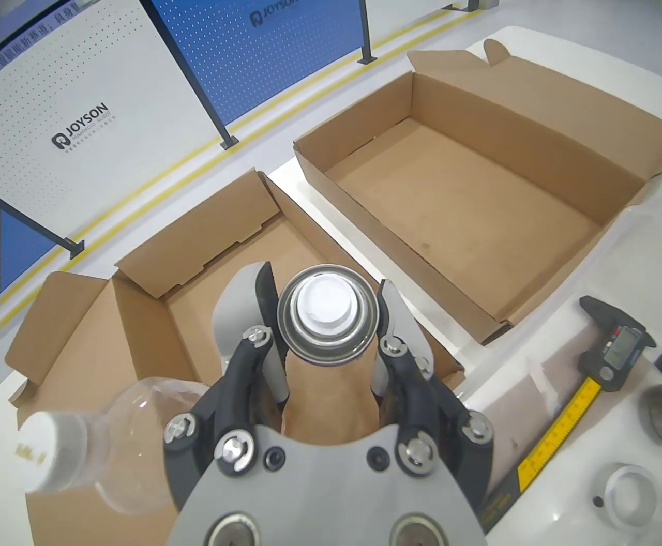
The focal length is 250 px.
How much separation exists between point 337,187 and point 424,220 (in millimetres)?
117

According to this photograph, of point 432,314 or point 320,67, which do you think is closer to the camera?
point 432,314

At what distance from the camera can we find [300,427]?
0.230 meters

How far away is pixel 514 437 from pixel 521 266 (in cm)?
16.6

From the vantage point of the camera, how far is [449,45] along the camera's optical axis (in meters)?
1.923

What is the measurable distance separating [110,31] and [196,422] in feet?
7.334

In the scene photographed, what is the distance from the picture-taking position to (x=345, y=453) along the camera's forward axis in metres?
0.060

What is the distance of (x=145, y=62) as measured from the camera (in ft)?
4.681

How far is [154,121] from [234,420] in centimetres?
233.2

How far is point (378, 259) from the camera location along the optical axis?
0.294 meters

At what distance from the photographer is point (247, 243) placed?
343 millimetres

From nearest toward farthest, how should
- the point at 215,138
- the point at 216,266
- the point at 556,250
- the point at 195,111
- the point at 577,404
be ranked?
the point at 577,404 → the point at 556,250 → the point at 216,266 → the point at 195,111 → the point at 215,138

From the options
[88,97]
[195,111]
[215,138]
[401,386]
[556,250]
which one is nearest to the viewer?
[401,386]

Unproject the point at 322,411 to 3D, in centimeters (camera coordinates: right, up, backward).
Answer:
(-0.3, -12.1, -23.3)

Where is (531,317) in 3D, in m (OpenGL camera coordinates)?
(0.126, -0.020, -0.147)

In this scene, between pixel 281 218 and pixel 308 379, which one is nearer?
pixel 308 379

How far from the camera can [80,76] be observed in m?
1.291

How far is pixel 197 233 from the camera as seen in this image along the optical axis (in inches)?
11.99

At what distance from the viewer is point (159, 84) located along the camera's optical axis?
154.6cm

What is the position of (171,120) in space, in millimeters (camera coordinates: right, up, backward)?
(-1133, 1194, -1731)

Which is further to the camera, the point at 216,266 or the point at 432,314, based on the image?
the point at 216,266

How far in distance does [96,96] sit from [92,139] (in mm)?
272

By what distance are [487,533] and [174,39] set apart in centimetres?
240.1
